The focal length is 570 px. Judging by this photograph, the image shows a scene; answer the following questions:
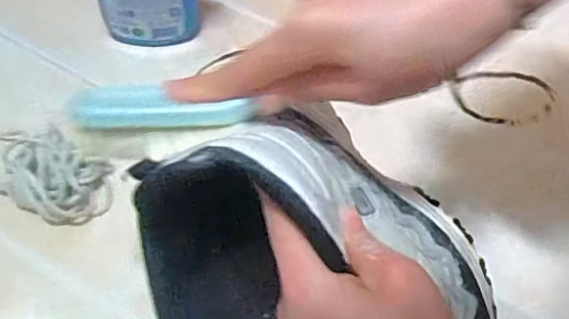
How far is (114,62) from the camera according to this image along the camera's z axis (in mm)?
540

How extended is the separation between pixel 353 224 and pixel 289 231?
0.046 meters

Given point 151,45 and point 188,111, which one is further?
point 151,45

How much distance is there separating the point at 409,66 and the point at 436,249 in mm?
133

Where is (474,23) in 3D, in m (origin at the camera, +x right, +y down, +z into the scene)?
(0.076, -0.055, 0.229)

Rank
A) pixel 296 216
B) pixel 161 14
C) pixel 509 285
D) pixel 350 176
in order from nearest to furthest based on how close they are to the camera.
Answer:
pixel 296 216 → pixel 350 176 → pixel 509 285 → pixel 161 14

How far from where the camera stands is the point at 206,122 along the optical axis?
0.267m

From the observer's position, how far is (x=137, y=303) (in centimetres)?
42.7

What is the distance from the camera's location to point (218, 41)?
0.558 m

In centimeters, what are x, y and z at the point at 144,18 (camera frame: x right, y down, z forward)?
(-12.6, -12.7, 51.7)

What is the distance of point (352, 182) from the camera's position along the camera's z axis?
29.7 cm

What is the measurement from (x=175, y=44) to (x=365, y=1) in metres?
0.354

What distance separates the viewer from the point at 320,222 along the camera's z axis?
0.235 m

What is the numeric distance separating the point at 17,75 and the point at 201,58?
0.168 meters

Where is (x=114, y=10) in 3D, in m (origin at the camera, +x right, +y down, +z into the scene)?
(-0.151, -0.132, 0.509)

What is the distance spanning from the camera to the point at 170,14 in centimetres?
51.8

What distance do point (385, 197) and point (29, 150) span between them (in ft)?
0.955

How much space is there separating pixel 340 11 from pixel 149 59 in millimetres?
349

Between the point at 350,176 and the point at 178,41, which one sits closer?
the point at 350,176

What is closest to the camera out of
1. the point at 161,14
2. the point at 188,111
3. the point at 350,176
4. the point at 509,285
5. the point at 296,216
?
the point at 296,216

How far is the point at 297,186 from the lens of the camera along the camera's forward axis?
9.44 inches

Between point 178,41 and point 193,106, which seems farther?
point 178,41

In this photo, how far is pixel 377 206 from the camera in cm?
30.7
